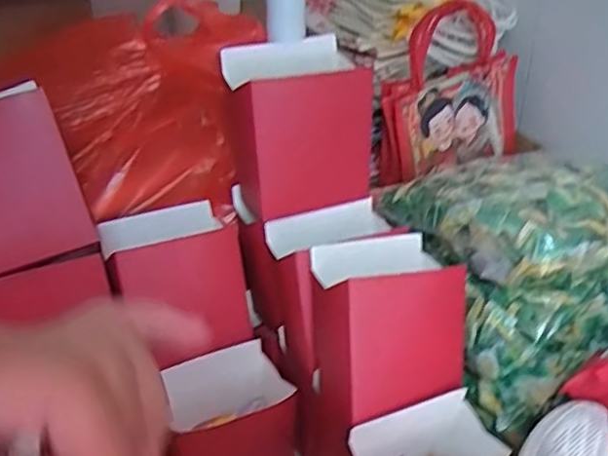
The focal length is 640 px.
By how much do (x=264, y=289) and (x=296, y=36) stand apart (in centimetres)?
32.4

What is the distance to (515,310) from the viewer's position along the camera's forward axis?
787 mm

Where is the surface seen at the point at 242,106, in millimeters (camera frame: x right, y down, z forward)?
(-72, -142, 747)

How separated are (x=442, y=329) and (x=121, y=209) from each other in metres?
0.431

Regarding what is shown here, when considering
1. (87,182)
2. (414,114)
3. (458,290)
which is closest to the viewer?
(458,290)

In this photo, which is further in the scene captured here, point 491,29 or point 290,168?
point 491,29

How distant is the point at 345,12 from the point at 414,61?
203 mm

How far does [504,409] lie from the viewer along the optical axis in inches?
31.74

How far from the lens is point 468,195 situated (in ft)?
2.781

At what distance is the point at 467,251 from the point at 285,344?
26.7 centimetres

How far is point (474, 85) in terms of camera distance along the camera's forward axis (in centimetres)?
105.7

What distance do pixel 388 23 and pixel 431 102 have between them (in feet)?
0.499

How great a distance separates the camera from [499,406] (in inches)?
31.88

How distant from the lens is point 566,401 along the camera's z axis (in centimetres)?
66.0

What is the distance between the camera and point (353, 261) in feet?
2.449

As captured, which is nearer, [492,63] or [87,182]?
[87,182]

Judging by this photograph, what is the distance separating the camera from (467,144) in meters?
1.108

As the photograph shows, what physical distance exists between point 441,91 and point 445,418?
0.532 m

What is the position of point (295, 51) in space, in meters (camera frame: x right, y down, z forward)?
(-0.010, -0.214, 0.770)

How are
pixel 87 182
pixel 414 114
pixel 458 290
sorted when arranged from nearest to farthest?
pixel 458 290, pixel 87 182, pixel 414 114

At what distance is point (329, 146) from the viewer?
75.1cm

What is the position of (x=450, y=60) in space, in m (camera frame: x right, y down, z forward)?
(0.261, -0.298, 1.128)

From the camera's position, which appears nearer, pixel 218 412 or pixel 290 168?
pixel 290 168
